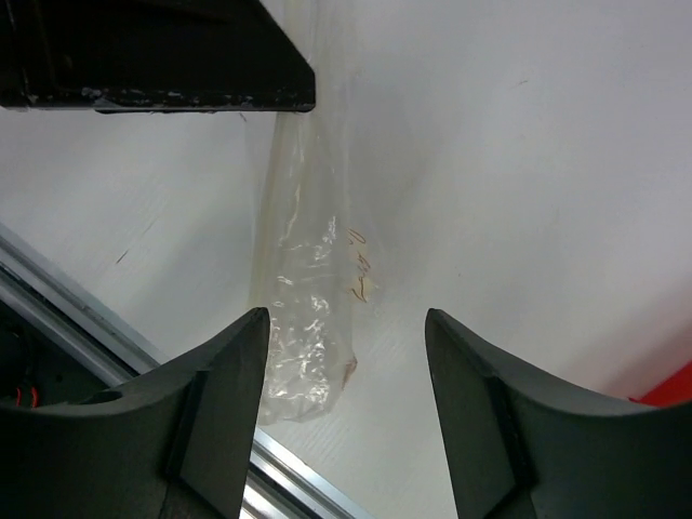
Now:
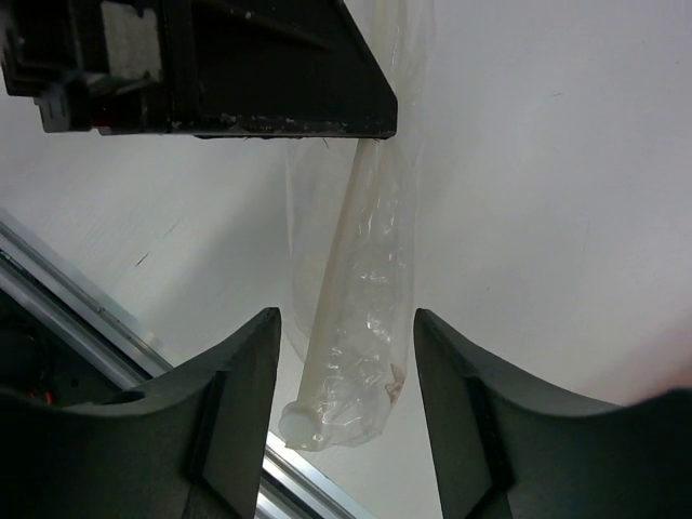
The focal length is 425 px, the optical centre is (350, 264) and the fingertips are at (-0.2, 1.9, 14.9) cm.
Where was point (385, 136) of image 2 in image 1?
[303, 109]
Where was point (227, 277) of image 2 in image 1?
[204, 272]
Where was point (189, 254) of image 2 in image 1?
[167, 251]
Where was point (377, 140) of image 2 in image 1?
[298, 113]
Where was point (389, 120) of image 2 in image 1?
[306, 93]
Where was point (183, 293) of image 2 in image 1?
[163, 290]
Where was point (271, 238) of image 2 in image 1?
[244, 232]
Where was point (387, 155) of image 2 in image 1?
[311, 128]
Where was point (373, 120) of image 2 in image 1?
[285, 93]
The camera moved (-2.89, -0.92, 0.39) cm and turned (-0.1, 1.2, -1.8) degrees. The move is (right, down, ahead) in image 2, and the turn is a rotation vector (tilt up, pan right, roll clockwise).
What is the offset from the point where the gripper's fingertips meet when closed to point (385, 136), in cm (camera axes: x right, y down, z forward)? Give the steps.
Match in image 1: (303, 109)
Lens distortion: small
With the camera's turn undone = (303, 109) rotated by (0.1, -1.2, 1.8) degrees = (299, 106)
Disparity in x = 299 − 385 = -86 px
Pixels from centre = 299 − 350 = -51 px
Depth = (focal length × move right − pixels from centre × move ahead) ÷ disparity = (425 × (-2.89) − (-51) × 0.39) ÷ (-86) = (-1228.25 − (-19.89)) ÷ (-86) = -1208.36 ÷ (-86) = 14.1 cm
Right of the camera = (x − centre x) × depth ÷ focal length = (385 − 350) × 14.1 ÷ 425 = 1.2 cm
Down from the camera = (y − centre y) × depth ÷ focal length = (136 − 264) × 14.1 ÷ 425 = -4.2 cm
Offset = (right, down, depth) − fingertips = (1.2, -4.2, 14.1) − (-0.2, 1.9, 14.9) = (1.4, -6.1, -0.8) cm
Between the fingers? no
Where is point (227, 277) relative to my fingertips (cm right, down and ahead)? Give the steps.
Match in image 1: (204, 272)
Lens distortion: small
With the camera's turn undone = (204, 272) rotated by (0.1, -1.2, 1.8) degrees = (194, 267)
Disparity in x = 194 − 227 = -33 px
Pixels from centre = 194 − 350 = -156 px
Depth = (focal length × move right − pixels from centre × move ahead) ÷ disparity = (425 × (-2.89) − (-156) × 0.39) ÷ (-33) = (-1228.25 − (-60.84)) ÷ (-33) = -1167.41 ÷ (-33) = 35.4 cm
Right of the camera = (x − centre x) × depth ÷ focal length = (227 − 350) × 35.4 ÷ 425 = -10.2 cm
Down from the camera = (y − centre y) × depth ÷ focal length = (277 − 264) × 35.4 ÷ 425 = 1.1 cm
Offset = (right, down, depth) − fingertips = (-10.2, 1.1, 35.4) − (-0.2, 1.9, 14.9) = (-10.0, -0.8, 20.5) cm
Between the fingers? no
